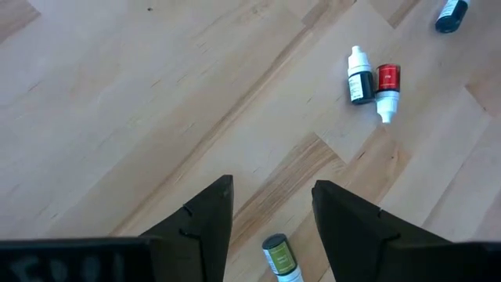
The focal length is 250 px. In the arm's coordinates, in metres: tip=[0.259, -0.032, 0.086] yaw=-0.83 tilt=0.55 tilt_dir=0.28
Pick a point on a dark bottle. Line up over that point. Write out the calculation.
Dark bottle: at (448, 23)
Spot straight below the gripper: (234, 185)
Error right in the picture: about 0.209 m
Error up in the picture: about 0.157 m
Picture right, in the arm's axes = (cos(yaw), sin(yaw)) = (cos(-0.83), sin(-0.83)) = (0.675, -0.738)
Picture up, in the arm's axes = (-sin(yaw), cos(yaw)) = (0.738, 0.675)
Move = error right * picture right + error up * picture up = 0.209 * (0.675, -0.738) + 0.157 * (0.738, 0.675) = (0.257, -0.048) m
Target = tip + move = (0.259, -0.032) + (0.257, -0.048) = (0.516, -0.080) m
Distance to move = sqrt(0.257^2 + (-0.048)^2) = 0.261 m
Lined up already (within 0.02 m)? 0.261 >= 0.02, so no
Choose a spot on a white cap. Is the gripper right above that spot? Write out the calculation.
White cap: at (387, 97)
Spot straight below the gripper: (234, 185)
Error right in the picture: about 0.129 m
Error up in the picture: about 0.074 m
Picture right, in the arm's axes = (cos(yaw), sin(yaw)) = (cos(-0.83), sin(-0.83)) = (0.675, -0.738)
Picture up, in the arm's axes = (-sin(yaw), cos(yaw)) = (0.738, 0.675)
Move = error right * picture right + error up * picture up = 0.129 * (0.675, -0.738) + 0.074 * (0.738, 0.675) = (0.142, -0.045) m
Target = tip + move = (0.259, -0.032) + (0.142, -0.045) = (0.401, -0.077) m
Distance to move = sqrt(0.142^2 + (-0.045)^2) = 0.149 m
Lined up (within 0.02 m)? 0.149 >= 0.02, so no
